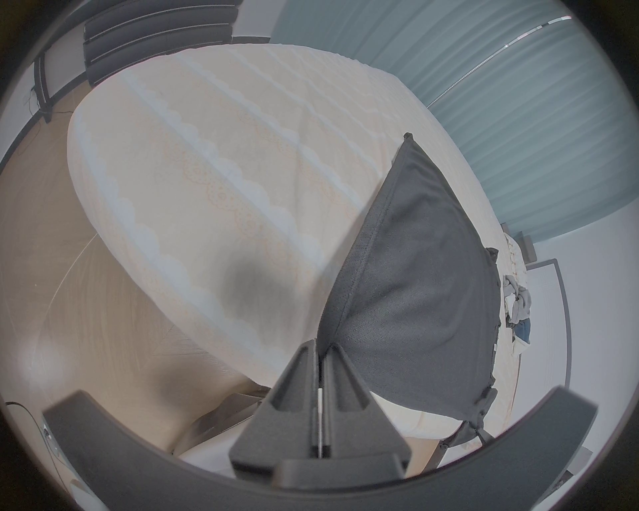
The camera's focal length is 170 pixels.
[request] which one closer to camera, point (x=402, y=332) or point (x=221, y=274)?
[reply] point (x=221, y=274)
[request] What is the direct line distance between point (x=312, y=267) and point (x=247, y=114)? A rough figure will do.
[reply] 16 centimetres
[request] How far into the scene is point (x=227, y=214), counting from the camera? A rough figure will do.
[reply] 10 centimetres
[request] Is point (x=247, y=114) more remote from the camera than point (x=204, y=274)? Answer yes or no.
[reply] yes
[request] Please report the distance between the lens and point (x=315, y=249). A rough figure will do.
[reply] 13 centimetres
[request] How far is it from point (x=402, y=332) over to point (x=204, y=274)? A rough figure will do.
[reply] 17 centimetres
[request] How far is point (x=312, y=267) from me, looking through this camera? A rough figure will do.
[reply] 12 centimetres
